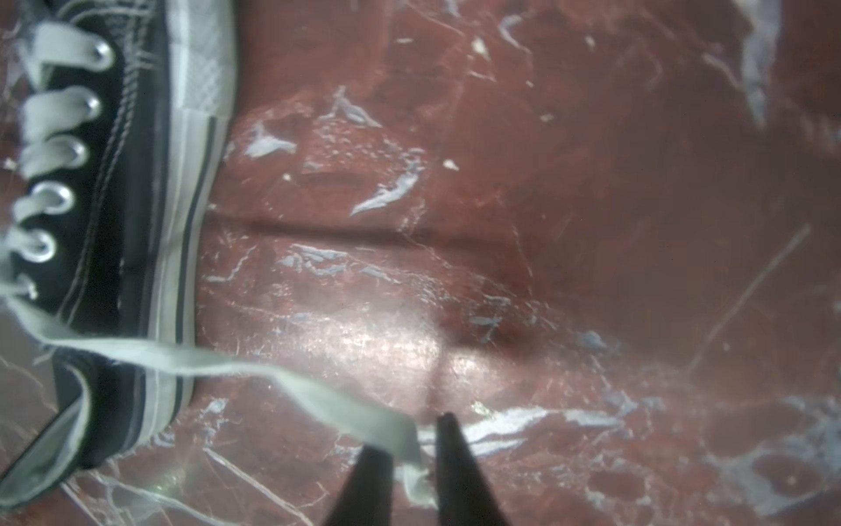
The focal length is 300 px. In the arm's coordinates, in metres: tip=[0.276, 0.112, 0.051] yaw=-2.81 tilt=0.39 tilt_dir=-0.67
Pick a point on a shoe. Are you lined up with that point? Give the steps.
Shoe: at (127, 110)
Where the gripper would land: (434, 364)
Error right in the picture ≈ -0.110 m
Error up in the picture ≈ 0.098 m
Picture right, in the arm's axes = (cos(yaw), sin(yaw)) = (cos(-2.81), sin(-2.81)) = (-0.946, -0.326)
Picture up, in the arm's axes = (-sin(yaw), cos(yaw)) = (0.326, -0.946)
Move = error right · picture right + error up · picture up = -0.110 · (-0.946, -0.326) + 0.098 · (0.326, -0.946) = (0.136, -0.057) m
Target = tip + move = (0.276, 0.112) + (0.136, -0.057) = (0.412, 0.055) m
Length of the move = √(0.136² + (-0.057)²) = 0.147 m
Lined up (within 0.02 m)? 0.147 ≥ 0.02, so no
